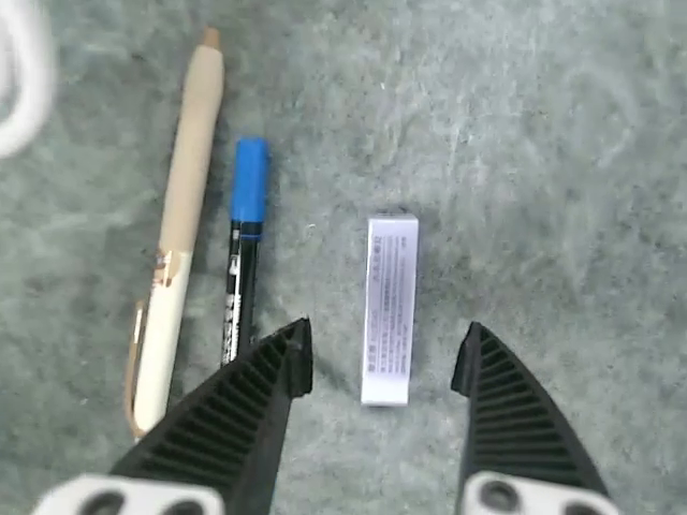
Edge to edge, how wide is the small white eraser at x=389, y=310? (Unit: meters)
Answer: Maybe 0.015 meters.
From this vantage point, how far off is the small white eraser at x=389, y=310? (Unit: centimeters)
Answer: It's roughly 15.3 centimeters from the lens.
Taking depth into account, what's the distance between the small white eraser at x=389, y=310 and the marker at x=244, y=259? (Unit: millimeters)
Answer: 49 millimeters
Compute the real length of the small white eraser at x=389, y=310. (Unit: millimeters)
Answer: About 62 millimeters, I think.
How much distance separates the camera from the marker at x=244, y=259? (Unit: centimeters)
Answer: The camera is 15.5 centimeters from the marker at x=244, y=259.
